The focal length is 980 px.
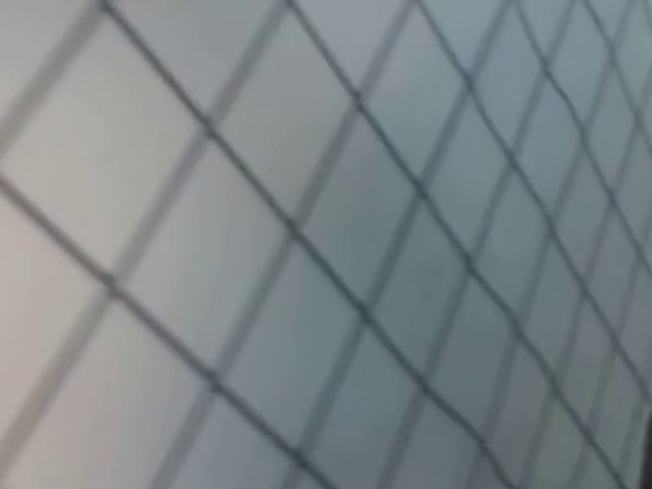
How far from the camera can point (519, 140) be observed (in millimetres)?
379

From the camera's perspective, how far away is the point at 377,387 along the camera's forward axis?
11.73 inches

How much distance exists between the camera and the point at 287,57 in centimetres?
27.3

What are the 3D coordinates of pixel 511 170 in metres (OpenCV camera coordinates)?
(0.070, -0.028, 0.373)

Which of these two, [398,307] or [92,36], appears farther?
[398,307]

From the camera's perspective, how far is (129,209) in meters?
0.226

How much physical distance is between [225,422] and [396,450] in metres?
0.077

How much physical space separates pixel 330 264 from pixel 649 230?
254mm

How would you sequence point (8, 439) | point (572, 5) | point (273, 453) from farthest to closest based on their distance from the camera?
point (572, 5)
point (273, 453)
point (8, 439)

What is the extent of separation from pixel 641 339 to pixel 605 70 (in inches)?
5.06

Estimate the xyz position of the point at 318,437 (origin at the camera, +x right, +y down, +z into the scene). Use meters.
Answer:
(-0.002, 0.054, 0.275)

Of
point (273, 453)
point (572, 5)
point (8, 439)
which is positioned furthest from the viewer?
point (572, 5)

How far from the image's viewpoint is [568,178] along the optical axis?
0.412m

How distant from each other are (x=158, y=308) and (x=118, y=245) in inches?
0.73

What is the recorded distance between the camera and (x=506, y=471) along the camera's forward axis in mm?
360

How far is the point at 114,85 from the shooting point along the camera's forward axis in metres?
0.225

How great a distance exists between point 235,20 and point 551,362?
0.206m

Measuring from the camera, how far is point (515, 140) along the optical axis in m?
0.376

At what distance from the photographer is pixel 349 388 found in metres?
0.287

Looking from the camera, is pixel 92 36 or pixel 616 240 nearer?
pixel 92 36

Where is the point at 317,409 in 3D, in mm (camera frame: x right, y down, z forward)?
(-3, 47, 275)

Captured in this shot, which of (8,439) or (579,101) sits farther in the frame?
(579,101)

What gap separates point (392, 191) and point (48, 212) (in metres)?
0.128
